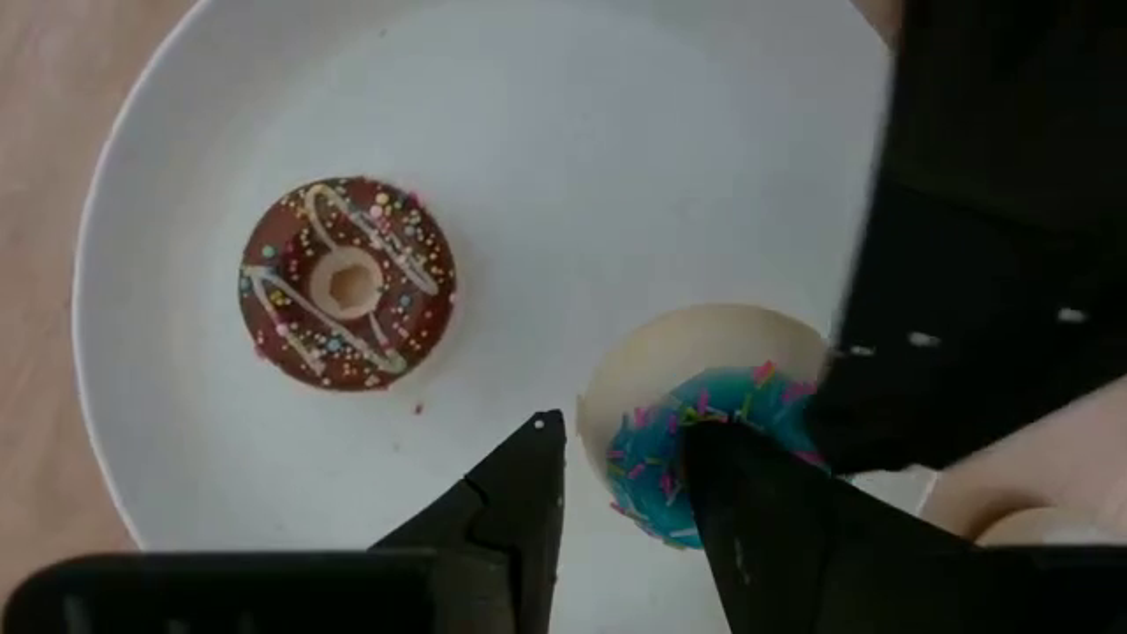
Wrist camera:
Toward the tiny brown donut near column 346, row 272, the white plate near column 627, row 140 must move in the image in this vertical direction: down.
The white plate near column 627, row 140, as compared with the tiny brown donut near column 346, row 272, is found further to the right in the image.
